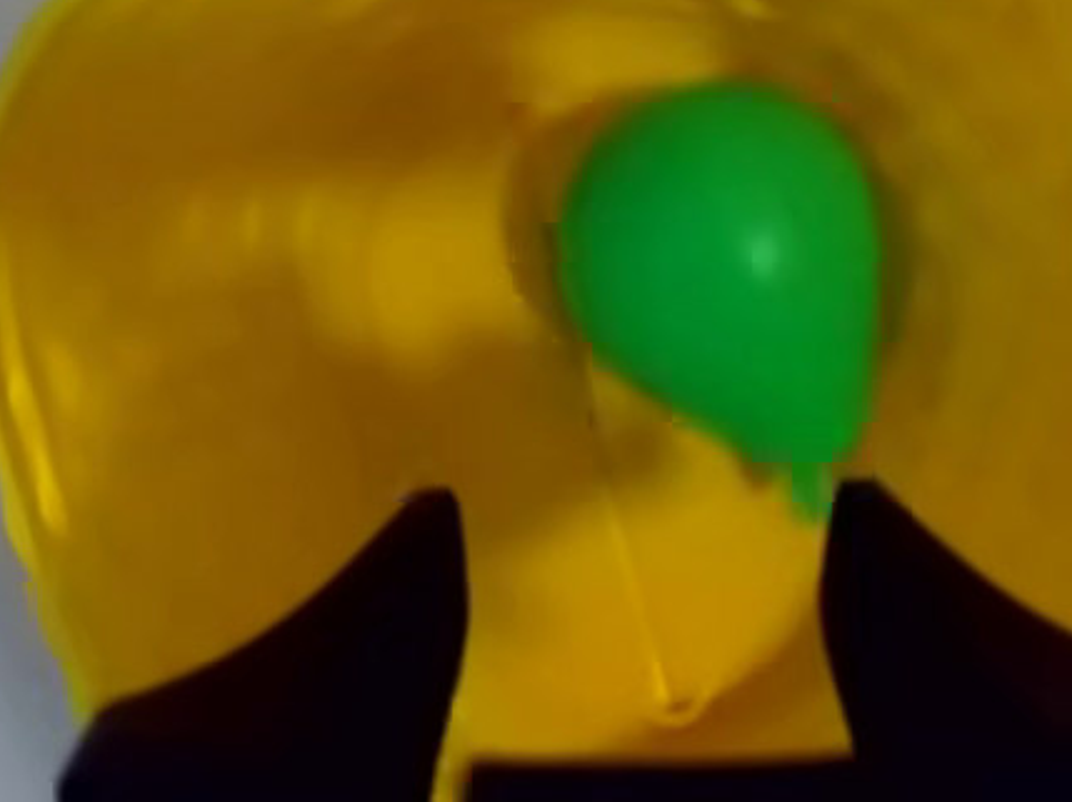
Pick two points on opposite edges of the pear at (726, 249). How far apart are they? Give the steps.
Physical size ≈ 7.3 cm
Endpoints: (590, 147), (872, 358)
Size in pixels = sqrt((872 - 590)^2 + (358 - 147)^2) = 352 px
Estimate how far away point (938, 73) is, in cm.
16.6
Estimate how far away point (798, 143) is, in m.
0.19
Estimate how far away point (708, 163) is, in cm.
18.5
